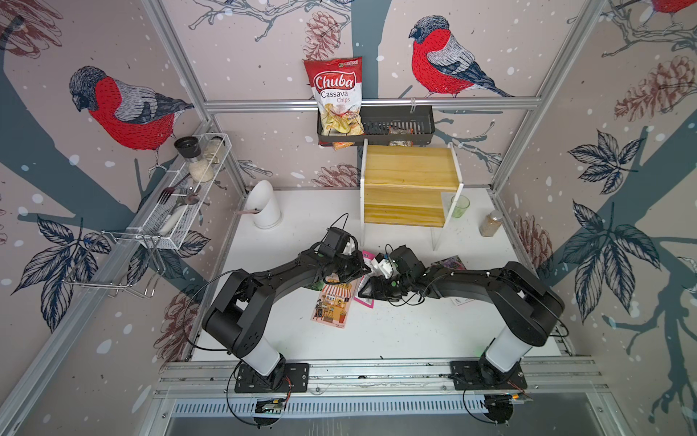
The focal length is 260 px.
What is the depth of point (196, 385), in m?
0.743
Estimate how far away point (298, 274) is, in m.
0.574
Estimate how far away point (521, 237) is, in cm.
109.9
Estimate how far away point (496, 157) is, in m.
1.199
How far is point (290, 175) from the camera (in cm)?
123.2
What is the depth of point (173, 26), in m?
0.773
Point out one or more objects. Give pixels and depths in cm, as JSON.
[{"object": "white utensil holder cup", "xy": [260, 196], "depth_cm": 106.0}, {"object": "metal fork", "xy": [166, 194], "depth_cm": 71.7}, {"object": "black lid shaker jar", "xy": [199, 167], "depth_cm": 79.3}, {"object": "brown spice jar", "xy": [491, 223], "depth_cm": 99.9}, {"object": "metal spoon", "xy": [192, 198], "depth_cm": 71.9}, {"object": "aluminium base rail", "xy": [348, 387], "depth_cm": 73.6}]
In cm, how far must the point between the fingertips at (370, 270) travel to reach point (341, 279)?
10.9
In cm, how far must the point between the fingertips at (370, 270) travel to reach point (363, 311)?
13.5
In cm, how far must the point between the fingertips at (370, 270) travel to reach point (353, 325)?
17.9
